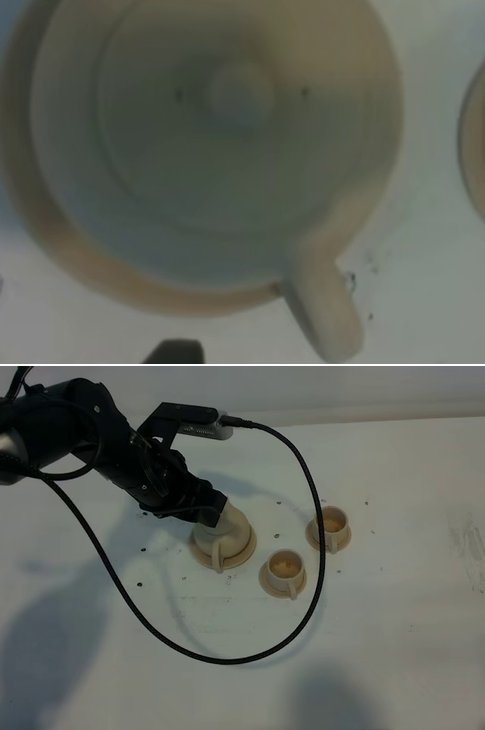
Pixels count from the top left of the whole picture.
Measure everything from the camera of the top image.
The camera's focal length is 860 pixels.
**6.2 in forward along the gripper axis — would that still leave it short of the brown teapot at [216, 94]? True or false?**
false

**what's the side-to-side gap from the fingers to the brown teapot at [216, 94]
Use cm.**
2.6 cm left, more or less.

